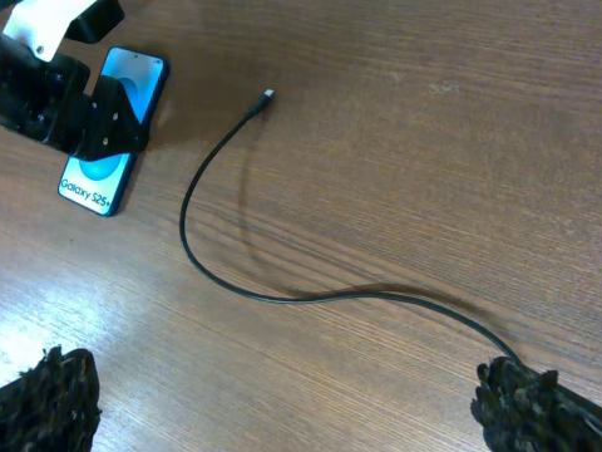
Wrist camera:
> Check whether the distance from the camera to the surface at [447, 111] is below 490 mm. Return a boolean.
true
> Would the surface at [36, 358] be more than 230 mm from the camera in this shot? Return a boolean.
true
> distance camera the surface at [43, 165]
421 mm
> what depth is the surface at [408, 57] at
316 mm
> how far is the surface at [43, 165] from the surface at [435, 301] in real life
407 mm
